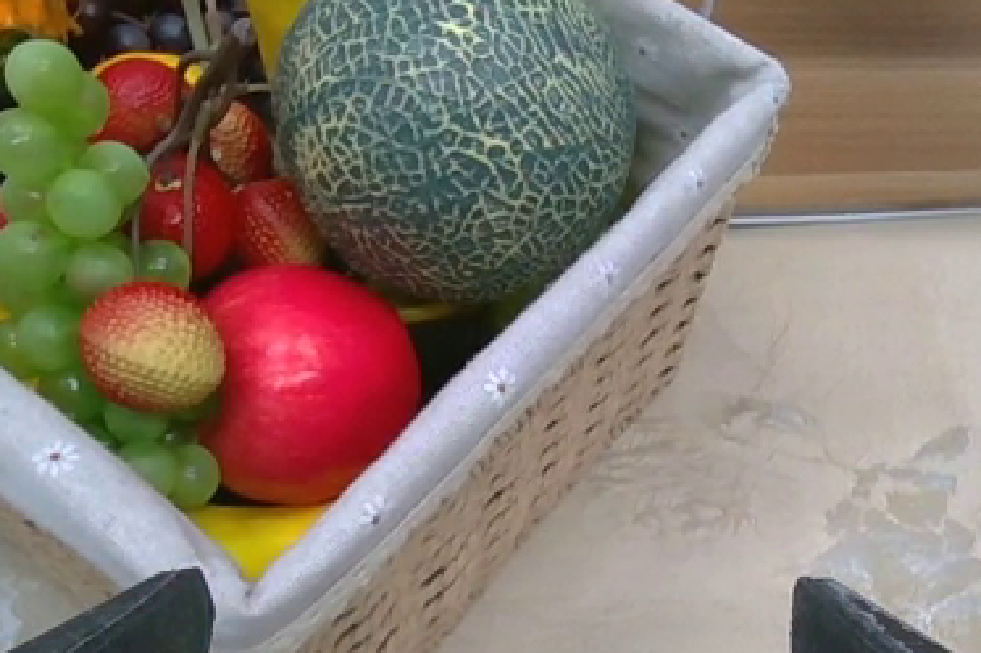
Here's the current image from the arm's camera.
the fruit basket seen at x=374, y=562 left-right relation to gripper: Left
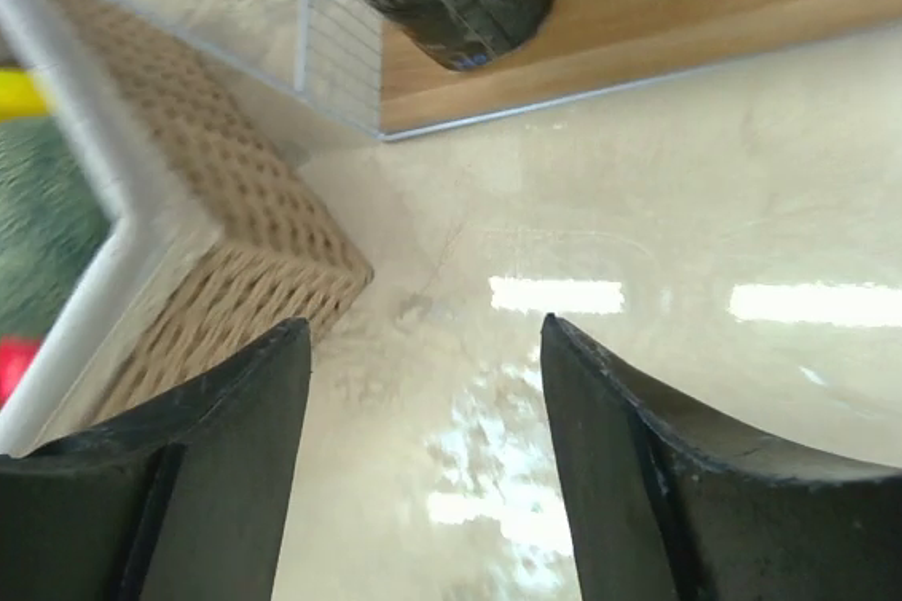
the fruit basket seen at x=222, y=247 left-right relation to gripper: Left
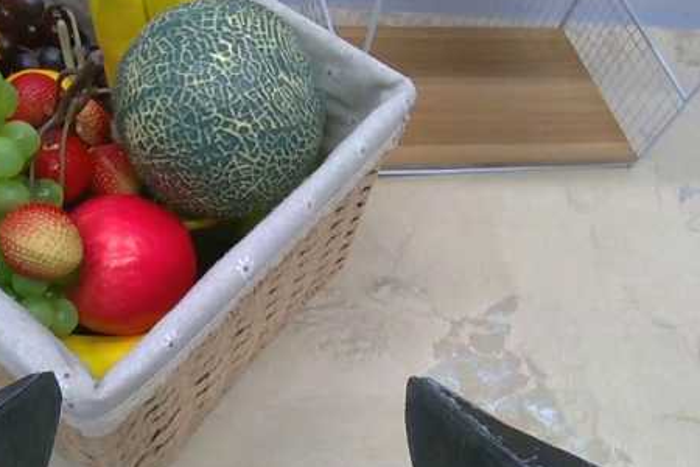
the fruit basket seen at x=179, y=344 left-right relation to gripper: Left
